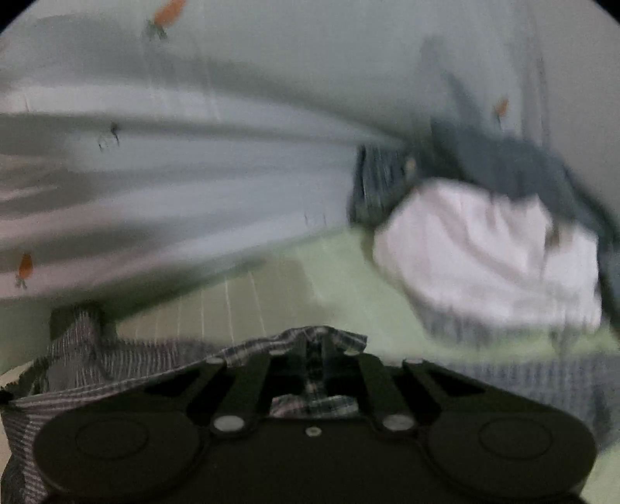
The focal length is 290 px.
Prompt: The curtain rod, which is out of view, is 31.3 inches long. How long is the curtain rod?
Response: 31.3 inches

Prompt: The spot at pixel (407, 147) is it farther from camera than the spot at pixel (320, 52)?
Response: yes

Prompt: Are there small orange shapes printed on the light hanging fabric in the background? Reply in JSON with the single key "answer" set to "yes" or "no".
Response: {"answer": "yes"}

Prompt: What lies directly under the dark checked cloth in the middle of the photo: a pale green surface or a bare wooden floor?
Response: A pale green surface

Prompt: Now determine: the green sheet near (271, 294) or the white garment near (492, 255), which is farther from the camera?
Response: green sheet

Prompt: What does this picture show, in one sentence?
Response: A dark gripper at the bottom edge faces rumpled cloth, including a white bundle and dark checked or striped fabric, on a pale green surface, with a light patterned sheet behind.

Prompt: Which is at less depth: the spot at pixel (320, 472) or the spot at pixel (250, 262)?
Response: spot at pixel (320, 472)

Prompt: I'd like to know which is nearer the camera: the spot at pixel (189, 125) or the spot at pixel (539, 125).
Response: spot at pixel (189, 125)

